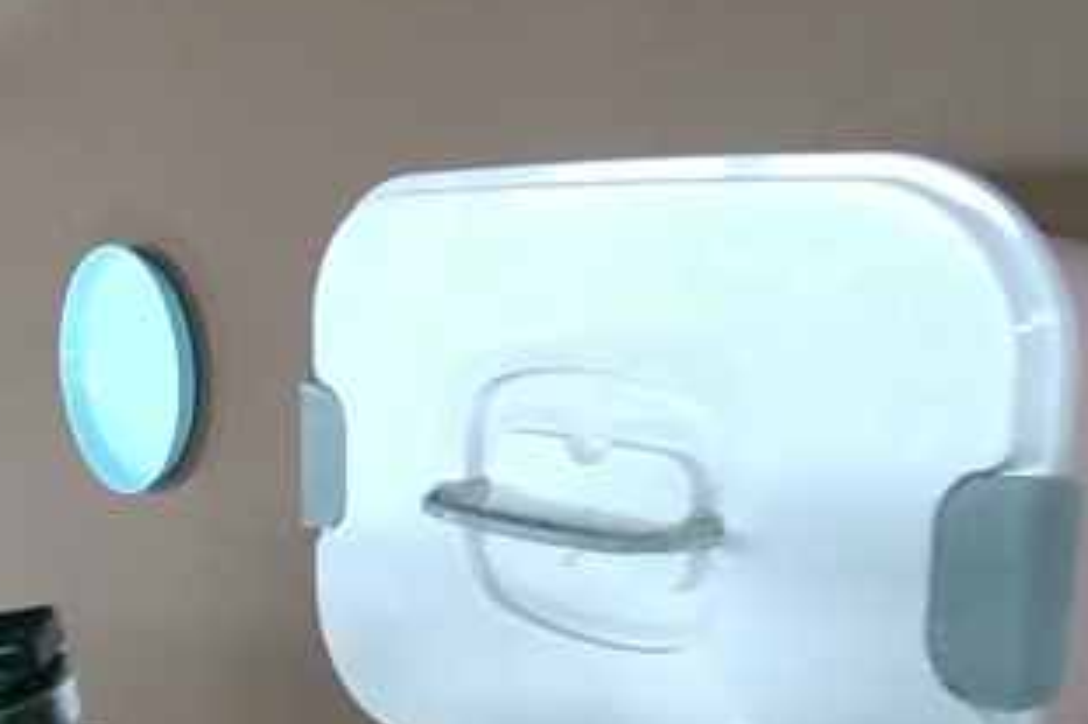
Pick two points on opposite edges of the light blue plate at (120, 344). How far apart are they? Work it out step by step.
Physical size ≈ 17.8 cm
Edges: (129, 250), (129, 491)
Size in pixels = 491 - 250 = 241 px
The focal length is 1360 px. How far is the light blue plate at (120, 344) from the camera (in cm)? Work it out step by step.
Distance = focal length * physical size / size in pixels = 1360 * 17.8 / 241 = 100.4 cm
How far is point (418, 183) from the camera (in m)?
0.535
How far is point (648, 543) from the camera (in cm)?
45.3
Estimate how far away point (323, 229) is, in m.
0.828
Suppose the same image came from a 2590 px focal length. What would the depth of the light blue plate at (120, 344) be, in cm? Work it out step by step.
Distance = focal length * physical size / size in pixels = 2590 * 17.8 / 241 = 191.3 cm
